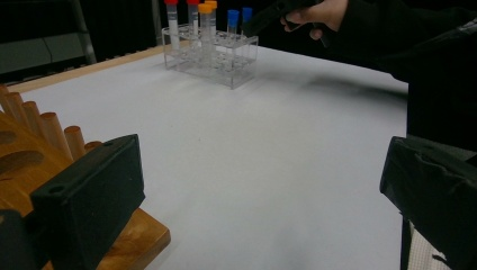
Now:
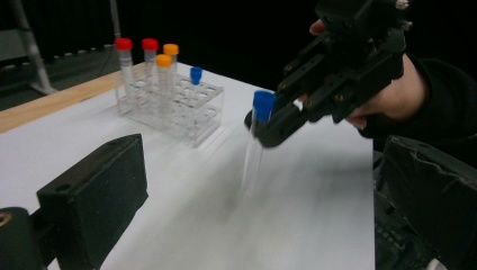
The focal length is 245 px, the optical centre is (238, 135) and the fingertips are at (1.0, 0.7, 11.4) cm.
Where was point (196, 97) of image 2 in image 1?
[233, 42]
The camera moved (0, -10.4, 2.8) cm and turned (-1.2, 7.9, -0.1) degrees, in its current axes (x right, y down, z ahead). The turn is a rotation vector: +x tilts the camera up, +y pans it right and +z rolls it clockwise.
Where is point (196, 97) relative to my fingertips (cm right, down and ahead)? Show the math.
In image 1: (233, 42)
Lens distortion: small
With the camera's turn undone = (233, 42) rotated by (1.2, -7.9, 0.1) degrees = (199, 35)
Disparity in y = 35 − 97 = -62 px
Pixels from centre = 35 − 135 = -100 px
Depth = (focal length × move down − pixels from centre × move ahead) ÷ disparity = (245 × (-10.4) − (-100) × 2.8) ÷ (-62) = (-2548 − (-280)) ÷ (-62) = -2268 ÷ (-62) = 36.6 cm
Right of the camera = (x − centre x) × depth ÷ focal length = (196 − 238) × 36.6 ÷ 245 = -6.3 cm
Down from the camera = (y − centre y) × depth ÷ focal length = (97 − 135) × 36.6 ÷ 245 = -5.7 cm
Offset = (right, down, depth) − fingertips = (-6.3, -5.7, 36.6) − (1.0, 0.7, 11.4) = (-7.3, -6.4, 25.2) cm
Would the fingertips close on that exact spot? no
